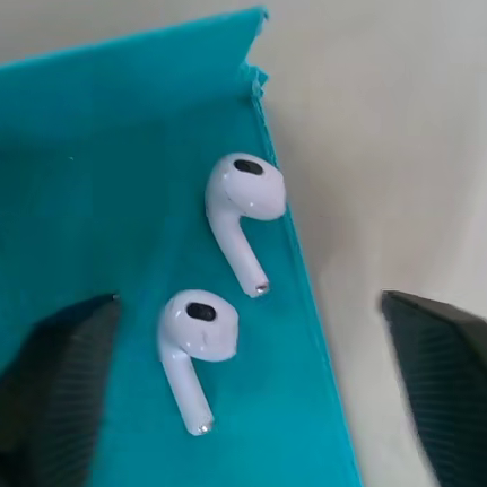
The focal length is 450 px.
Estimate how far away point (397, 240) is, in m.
0.131
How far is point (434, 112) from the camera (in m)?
0.133
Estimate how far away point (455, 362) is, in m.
0.072
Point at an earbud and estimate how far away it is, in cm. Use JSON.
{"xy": [245, 187], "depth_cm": 10.7}
